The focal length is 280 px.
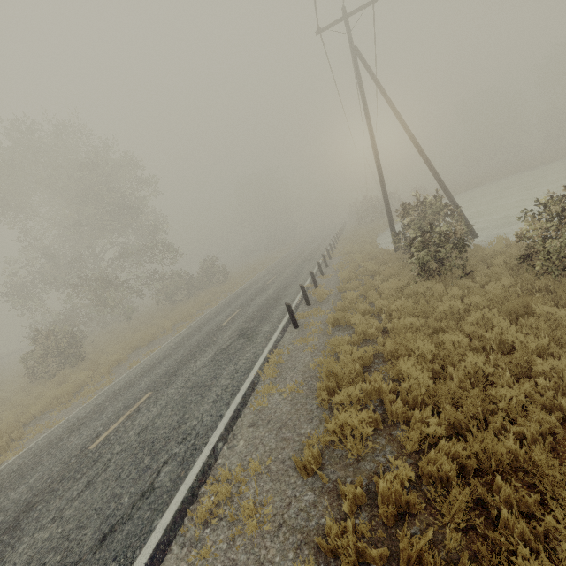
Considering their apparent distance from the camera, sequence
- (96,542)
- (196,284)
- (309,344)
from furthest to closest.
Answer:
(196,284)
(309,344)
(96,542)

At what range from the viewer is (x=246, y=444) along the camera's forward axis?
5.56 m

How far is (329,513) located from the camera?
12.3 feet

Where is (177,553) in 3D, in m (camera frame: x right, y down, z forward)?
(-1.46, 3.74, 3.92)

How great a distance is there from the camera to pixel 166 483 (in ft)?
16.6

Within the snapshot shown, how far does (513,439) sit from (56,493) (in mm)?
8297

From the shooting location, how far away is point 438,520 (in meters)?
3.33

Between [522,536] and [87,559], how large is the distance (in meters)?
5.60

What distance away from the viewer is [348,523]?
3225 mm

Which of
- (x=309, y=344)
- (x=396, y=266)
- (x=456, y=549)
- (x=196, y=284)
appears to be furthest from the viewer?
(x=196, y=284)

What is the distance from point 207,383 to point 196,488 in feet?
11.8

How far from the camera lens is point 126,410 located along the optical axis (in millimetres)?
8383

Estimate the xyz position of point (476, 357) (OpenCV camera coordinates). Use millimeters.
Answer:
(3425, 1324, 5016)

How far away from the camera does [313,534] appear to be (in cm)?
356

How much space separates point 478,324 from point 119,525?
25.5 ft

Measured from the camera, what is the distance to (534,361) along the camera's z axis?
191 inches

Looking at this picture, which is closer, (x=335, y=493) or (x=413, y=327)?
(x=335, y=493)

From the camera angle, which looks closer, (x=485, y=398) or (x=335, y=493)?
(x=335, y=493)

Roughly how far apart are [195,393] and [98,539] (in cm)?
372

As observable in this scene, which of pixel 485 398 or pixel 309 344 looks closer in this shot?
pixel 485 398

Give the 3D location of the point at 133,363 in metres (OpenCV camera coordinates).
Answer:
(-7.16, 3.87, 13.52)
